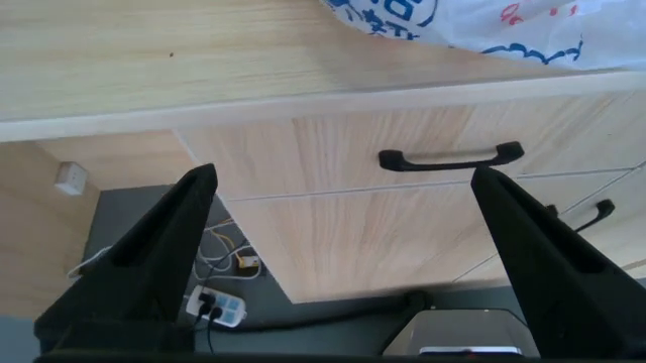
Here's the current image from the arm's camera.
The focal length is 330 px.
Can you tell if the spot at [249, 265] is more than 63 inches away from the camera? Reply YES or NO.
NO
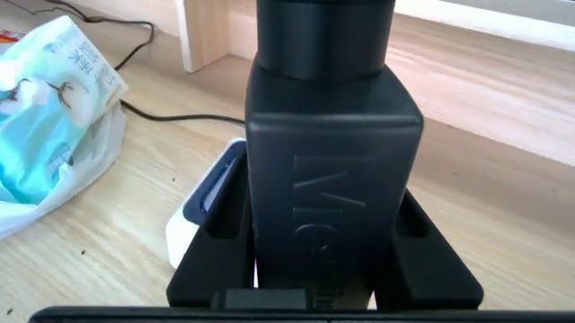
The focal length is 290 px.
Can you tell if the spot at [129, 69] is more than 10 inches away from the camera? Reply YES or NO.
YES
